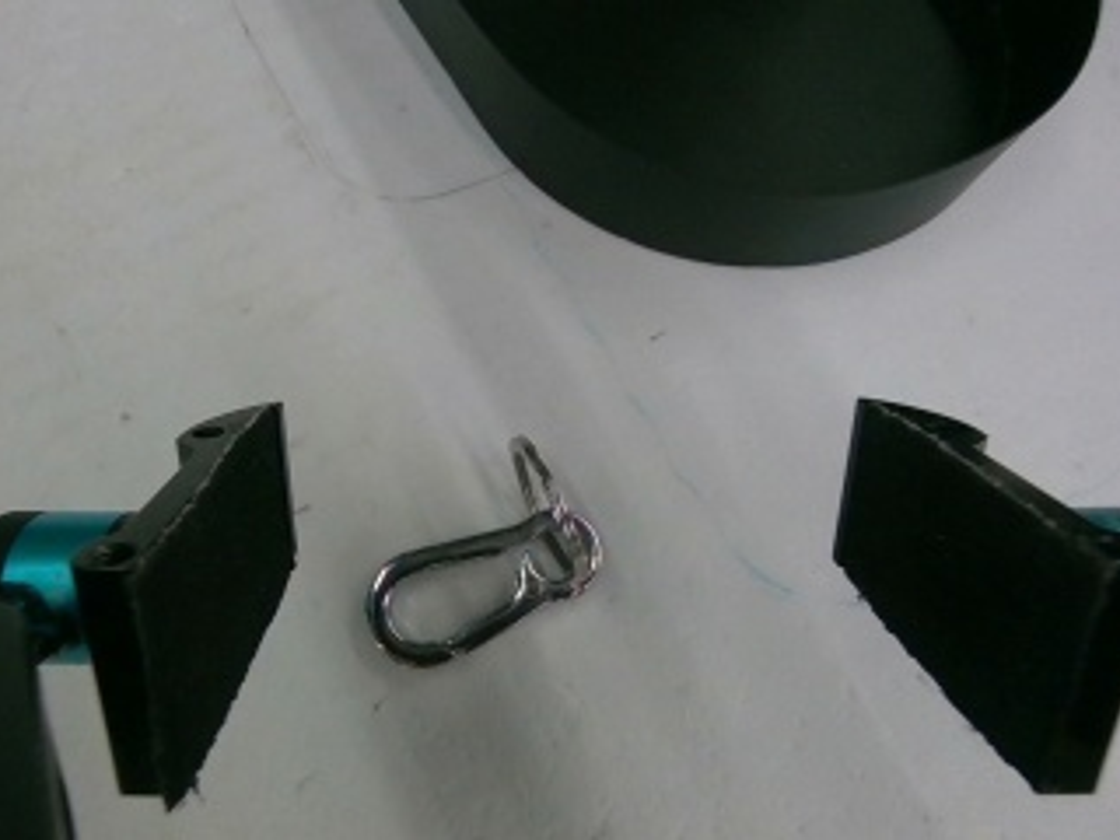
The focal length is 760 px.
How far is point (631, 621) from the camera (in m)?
0.155
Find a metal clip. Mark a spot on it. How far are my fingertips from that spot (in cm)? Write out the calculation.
Where the fingertips would meet: at (546, 463), depth ≈ 11.2 cm
Metal clip: at (554, 540), depth ≈ 15.7 cm
Ahead = object depth - fingertip depth = 15.7 - 11.2 = 4.5 cm
Right of the fingertips ≈ 0.5 cm
Down from the fingertips ≈ 1.9 cm
Distance = sqrt(ahead^2 + right^2 + down^2) = sqrt(4.5^2 + 0.5^2 + 1.9^2) = 4.9 cm
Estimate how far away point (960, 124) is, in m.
0.195
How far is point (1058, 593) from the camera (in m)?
0.066
